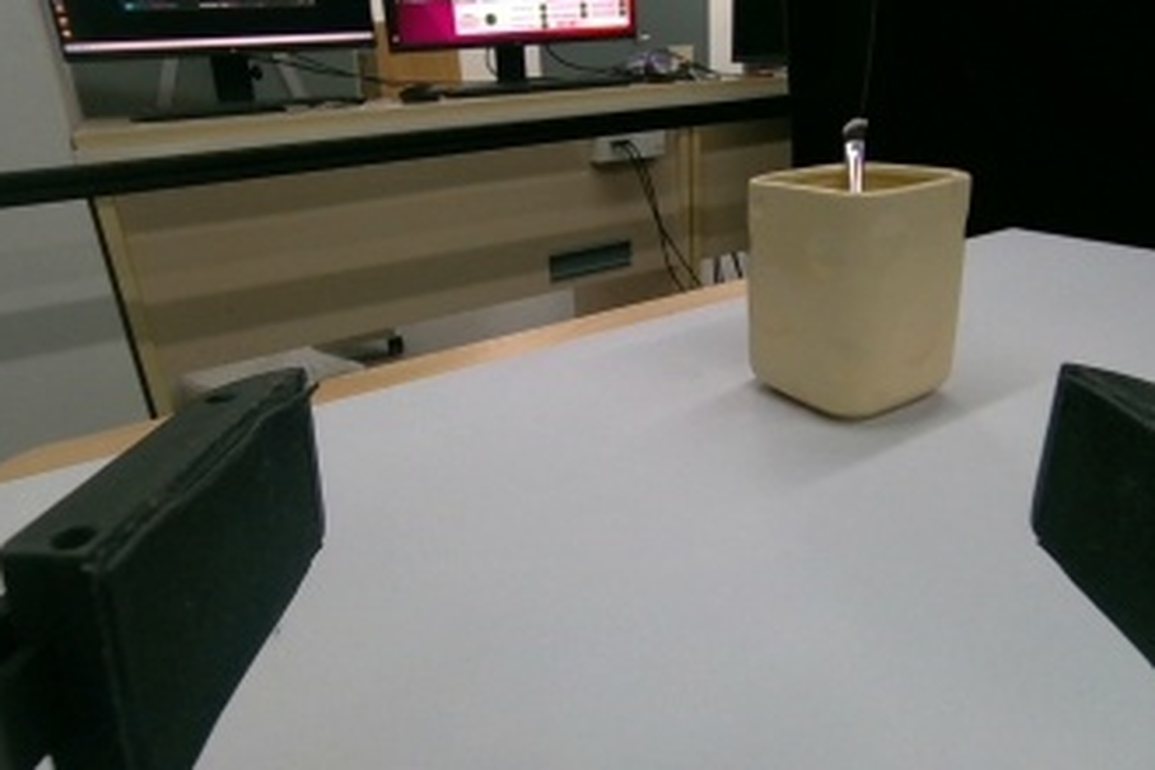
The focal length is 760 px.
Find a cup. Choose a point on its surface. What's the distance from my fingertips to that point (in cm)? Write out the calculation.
Where the fingertips would meet: at (658, 399), depth ~ 11.4 cm
Cup: at (855, 253), depth ~ 32.6 cm
Ahead = object depth - fingertip depth = 32.6 - 11.4 = 21.2 cm
Right of the fingertips ~ 10.3 cm
Down from the fingertips ~ -4.9 cm
Total distance = sqrt(ahead**2 + right**2 + down**2) = sqrt(21.2**2 + 10.3**2 + (-4.9)**2) = 24.1 cm
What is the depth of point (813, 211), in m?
0.34
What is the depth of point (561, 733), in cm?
20.2
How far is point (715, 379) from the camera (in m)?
0.42
